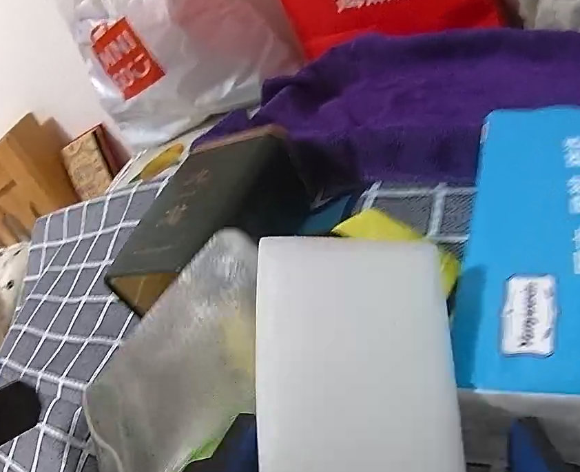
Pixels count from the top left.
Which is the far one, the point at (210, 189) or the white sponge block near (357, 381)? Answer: Looks like the point at (210, 189).
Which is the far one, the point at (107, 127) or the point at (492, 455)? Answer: Looks like the point at (107, 127).
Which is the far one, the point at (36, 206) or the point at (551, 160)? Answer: Looks like the point at (36, 206).
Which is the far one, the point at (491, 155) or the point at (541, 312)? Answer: Looks like the point at (491, 155).
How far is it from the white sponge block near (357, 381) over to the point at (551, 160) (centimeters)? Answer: About 12.0 cm apart.
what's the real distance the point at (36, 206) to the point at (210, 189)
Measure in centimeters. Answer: Around 93.5 cm, point to point.
